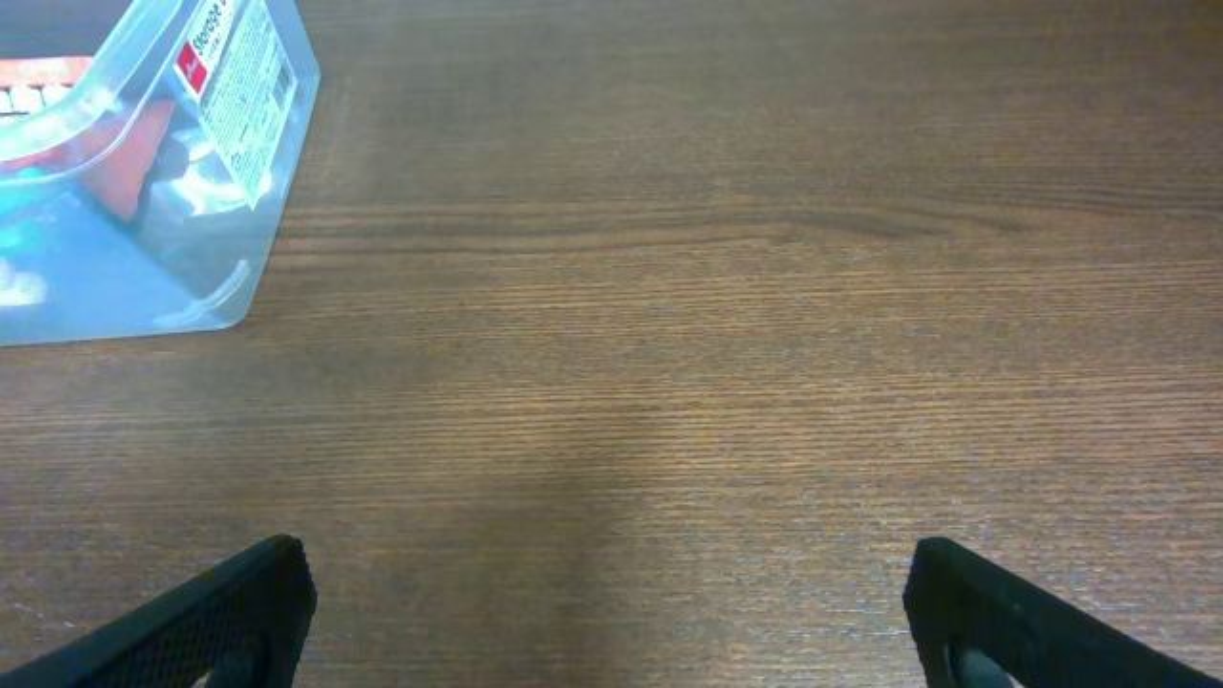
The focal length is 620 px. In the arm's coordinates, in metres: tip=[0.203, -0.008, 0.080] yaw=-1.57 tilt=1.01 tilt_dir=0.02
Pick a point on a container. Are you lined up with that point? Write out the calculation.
Container: pixel (150, 153)
Spot straight below the gripper: (614, 651)
Offset right in the picture ≈ -0.143 m
Offset up in the picture ≈ 0.128 m
Picture right, in the arm's axes = (cos(yaw), sin(yaw)) = (cos(-1.57), sin(-1.57)) = (0.001, -1.000)
Picture up, in the arm's axes = (-sin(yaw), cos(yaw)) = (1.000, 0.001)
Move = offset right · picture right + offset up · picture up = -0.143 · (0.001, -1.000) + 0.128 · (1.000, 0.001) = (0.128, 0.143) m
New position = tip + move = (0.203, -0.008) + (0.128, 0.143) = (0.331, 0.135) m
Distance to move = √(0.128² + 0.143²) = 0.192 m
Lined up (within 0.02 m)? 0.192 ≥ 0.02, so no
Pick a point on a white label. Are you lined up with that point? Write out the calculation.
White label: pixel (249, 96)
Spot straight below the gripper: (614, 651)
Offset right in the picture ≈ -0.143 m
Offset up in the picture ≈ 0.188 m
Picture right, in the arm's axes = (cos(yaw), sin(yaw)) = (cos(-1.57), sin(-1.57)) = (0.001, -1.000)
Picture up, in the arm's axes = (-sin(yaw), cos(yaw)) = (1.000, 0.001)
Move = offset right · picture right + offset up · picture up = -0.143 · (0.001, -1.000) + 0.188 · (1.000, 0.001) = (0.188, 0.143) m
New position = tip + move = (0.203, -0.008) + (0.188, 0.143) = (0.391, 0.135) m
Distance to move = √(0.188² + 0.143²) = 0.236 m
Lined up (within 0.02 m)? 0.236 ≥ 0.02, so no
